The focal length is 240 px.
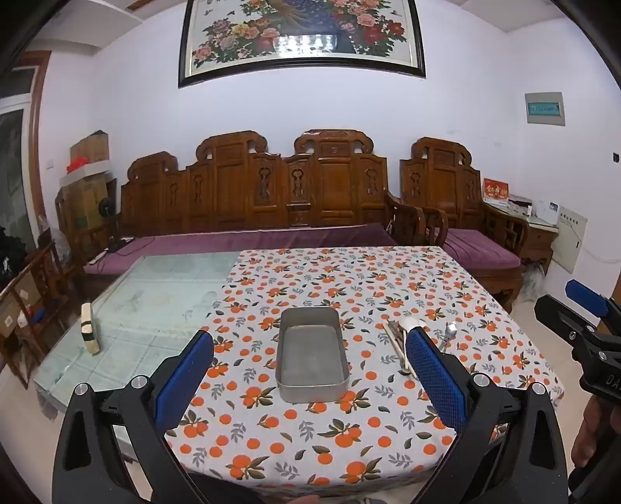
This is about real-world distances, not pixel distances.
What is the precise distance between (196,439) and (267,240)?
1154 mm

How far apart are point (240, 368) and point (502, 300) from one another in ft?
5.104

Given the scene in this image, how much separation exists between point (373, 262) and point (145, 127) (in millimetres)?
1961

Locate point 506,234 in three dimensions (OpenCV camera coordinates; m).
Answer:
(1.302, -0.195, 1.177)

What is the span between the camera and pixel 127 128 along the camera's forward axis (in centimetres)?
131.9

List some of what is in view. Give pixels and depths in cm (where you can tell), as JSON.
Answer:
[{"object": "glass-topped table", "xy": [155, 302]}, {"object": "orange-print tablecloth", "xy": [349, 279], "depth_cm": 72.7}, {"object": "small striped block", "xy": [88, 330]}, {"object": "empty metal tray", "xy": [313, 355], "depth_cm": 45.9}]

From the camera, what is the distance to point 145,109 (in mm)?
1269

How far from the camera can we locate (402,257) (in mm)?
855

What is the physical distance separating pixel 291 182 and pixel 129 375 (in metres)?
1.394

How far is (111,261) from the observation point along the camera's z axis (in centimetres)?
113.7

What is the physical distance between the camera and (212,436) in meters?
0.287

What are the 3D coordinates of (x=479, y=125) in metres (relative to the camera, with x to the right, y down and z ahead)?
(1.336, -1.096, 1.293)

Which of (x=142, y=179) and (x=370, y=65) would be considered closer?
(x=370, y=65)

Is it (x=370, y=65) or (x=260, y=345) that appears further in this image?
(x=370, y=65)

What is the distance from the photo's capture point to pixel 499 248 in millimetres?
1131

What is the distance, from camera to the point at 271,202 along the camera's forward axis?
1.522 metres

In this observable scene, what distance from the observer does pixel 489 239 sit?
1284 mm

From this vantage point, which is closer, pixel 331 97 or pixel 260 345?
pixel 260 345
